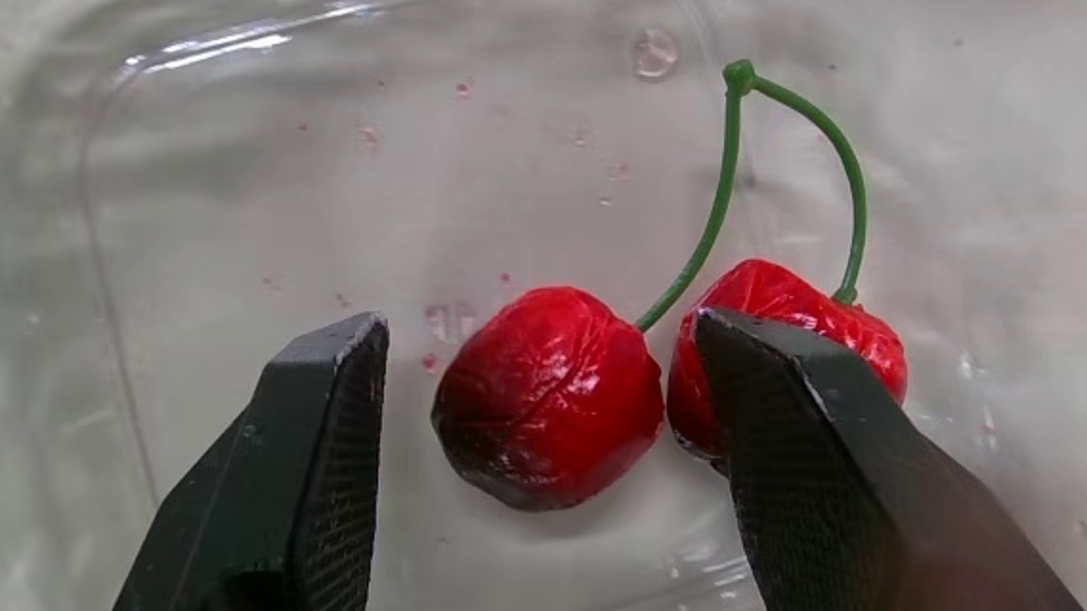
camera to the red cherry at (549, 398) distance pls
Measure in centimetres.
10.0 cm

Camera-to-green stem at (740, 77) range? Measure in centimetres.
11.9 cm

Not the length, the width: how wide is the red cherry at (549, 398)? Measure in centimetres.
3.2 cm

